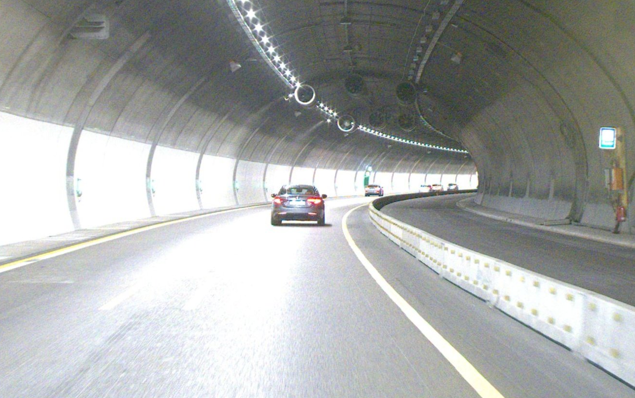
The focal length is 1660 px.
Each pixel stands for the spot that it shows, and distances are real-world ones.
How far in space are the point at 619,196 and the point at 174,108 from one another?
1887cm

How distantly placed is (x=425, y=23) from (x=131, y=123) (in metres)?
15.7

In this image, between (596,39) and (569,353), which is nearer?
(569,353)

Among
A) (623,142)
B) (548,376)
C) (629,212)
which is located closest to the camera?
(548,376)

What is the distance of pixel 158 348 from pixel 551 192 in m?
60.8

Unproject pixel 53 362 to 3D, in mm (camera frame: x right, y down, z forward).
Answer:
(-2189, 1342, 13705)

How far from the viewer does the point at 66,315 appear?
1847 centimetres

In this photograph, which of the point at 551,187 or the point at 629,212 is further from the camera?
the point at 551,187

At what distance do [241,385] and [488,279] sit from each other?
10.1 metres

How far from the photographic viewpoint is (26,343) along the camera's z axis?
15.4 meters

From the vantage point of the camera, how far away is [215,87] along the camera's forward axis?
235 feet

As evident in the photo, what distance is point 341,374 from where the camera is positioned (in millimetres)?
13064

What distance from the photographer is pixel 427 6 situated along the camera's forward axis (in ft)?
198

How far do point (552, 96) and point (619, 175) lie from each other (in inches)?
378

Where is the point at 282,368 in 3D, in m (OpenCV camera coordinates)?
(-0.28, 1.34, 13.27)

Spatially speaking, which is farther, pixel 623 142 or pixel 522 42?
pixel 522 42

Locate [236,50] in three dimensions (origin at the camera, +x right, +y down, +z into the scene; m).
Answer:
(-3.22, -5.80, 65.35)

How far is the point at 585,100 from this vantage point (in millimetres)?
57444

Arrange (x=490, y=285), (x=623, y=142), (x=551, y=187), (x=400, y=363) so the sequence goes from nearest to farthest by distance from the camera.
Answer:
(x=400, y=363), (x=490, y=285), (x=623, y=142), (x=551, y=187)

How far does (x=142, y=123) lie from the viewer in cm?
5911

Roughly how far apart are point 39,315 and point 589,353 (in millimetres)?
6833

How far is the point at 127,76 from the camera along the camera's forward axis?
164 feet

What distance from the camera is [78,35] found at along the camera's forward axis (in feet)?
127
